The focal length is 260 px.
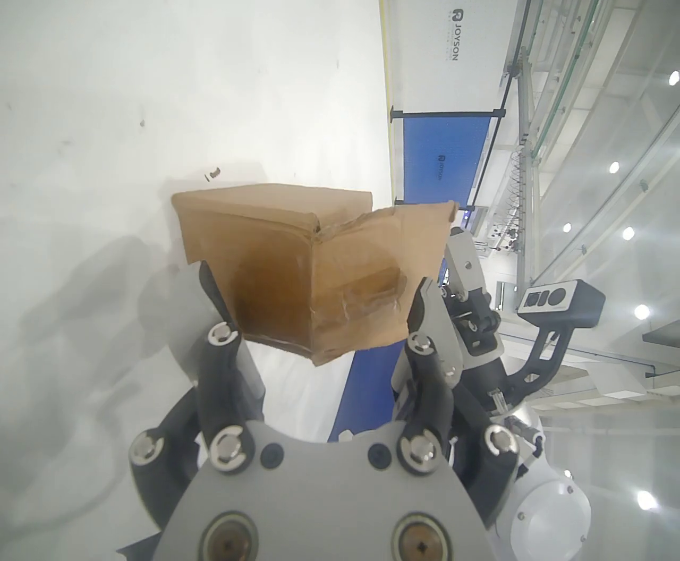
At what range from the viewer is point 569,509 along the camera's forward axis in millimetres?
168

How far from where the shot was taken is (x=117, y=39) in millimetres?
87

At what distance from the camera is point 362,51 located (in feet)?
1.007

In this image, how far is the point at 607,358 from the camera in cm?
434.6

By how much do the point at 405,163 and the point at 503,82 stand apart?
1.361 meters

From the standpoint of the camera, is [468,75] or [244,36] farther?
[468,75]

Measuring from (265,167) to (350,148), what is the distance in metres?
0.194

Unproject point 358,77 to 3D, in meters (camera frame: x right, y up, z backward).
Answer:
(0.036, 0.259, -0.316)

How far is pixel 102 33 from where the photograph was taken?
0.269 feet

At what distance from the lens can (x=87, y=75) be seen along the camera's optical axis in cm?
8.2

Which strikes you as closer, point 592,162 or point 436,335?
point 436,335

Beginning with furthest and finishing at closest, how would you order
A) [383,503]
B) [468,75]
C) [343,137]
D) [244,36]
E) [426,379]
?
[468,75] > [343,137] > [244,36] > [426,379] > [383,503]

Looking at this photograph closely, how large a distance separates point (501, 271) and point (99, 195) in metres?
7.462

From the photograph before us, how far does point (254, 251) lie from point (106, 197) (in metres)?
0.063

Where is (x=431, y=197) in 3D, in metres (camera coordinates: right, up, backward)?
(1.487, 1.206, -3.701)

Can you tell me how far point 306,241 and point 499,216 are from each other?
282.17 inches

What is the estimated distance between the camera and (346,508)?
4.9cm

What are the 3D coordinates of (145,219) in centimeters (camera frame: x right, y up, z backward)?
(-8.6, 2.8, -11.5)

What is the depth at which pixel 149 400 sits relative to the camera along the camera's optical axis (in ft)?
0.436

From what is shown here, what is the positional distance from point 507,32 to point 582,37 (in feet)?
9.345

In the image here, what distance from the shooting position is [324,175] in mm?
280

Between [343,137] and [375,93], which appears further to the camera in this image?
[375,93]

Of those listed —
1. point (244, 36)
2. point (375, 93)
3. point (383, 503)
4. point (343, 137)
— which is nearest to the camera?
point (383, 503)
